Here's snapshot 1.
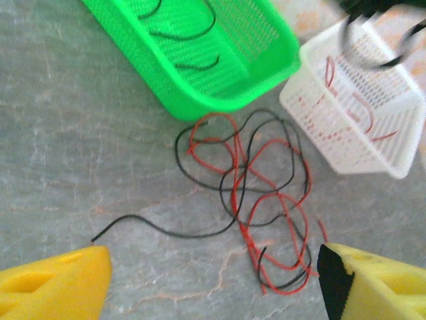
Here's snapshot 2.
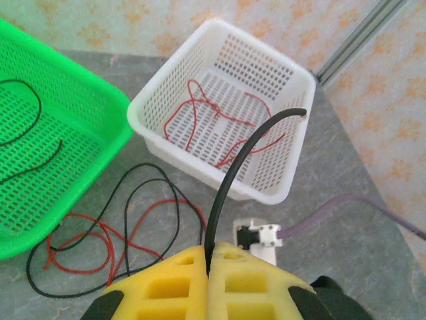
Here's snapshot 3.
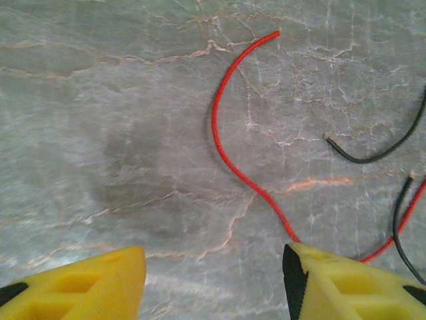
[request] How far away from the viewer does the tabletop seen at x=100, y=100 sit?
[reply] 14.0 cm.
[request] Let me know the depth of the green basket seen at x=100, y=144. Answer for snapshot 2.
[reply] 43.5 cm.
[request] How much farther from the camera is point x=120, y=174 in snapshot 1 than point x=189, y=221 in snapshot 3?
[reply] 14.8 cm.
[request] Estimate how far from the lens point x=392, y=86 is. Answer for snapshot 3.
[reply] 19.7 cm.
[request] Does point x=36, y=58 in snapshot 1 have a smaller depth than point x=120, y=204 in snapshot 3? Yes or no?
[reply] No.
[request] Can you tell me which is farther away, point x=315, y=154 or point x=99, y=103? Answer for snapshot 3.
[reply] Point x=315, y=154.
